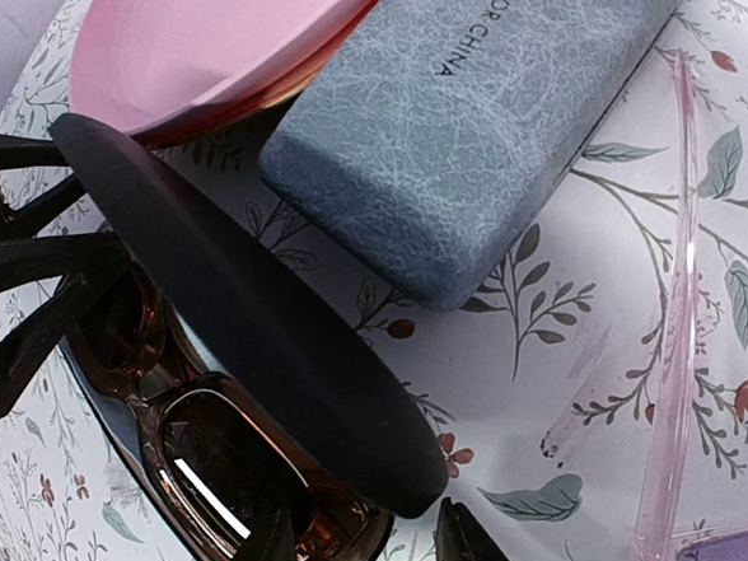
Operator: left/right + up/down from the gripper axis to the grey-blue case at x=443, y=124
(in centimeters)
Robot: Move the gripper 1.7 cm right and 8.5 cm up.
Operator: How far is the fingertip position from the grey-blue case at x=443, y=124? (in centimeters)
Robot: approx 9.3 cm
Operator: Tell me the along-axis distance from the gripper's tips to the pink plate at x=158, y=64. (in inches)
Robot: Around 5.4 in to go.
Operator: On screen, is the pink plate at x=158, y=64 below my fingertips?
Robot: No.
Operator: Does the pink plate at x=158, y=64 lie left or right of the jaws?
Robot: Looks like left.
